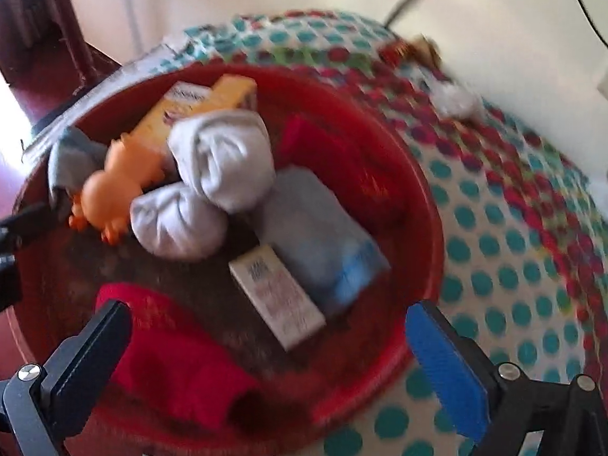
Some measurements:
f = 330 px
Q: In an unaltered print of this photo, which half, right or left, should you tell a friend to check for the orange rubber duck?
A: Left.
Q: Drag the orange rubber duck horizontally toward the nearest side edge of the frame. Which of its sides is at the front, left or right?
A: Left.
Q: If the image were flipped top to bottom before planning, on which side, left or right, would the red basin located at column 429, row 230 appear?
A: Right.
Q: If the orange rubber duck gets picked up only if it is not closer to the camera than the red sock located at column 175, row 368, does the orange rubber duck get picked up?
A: Yes.
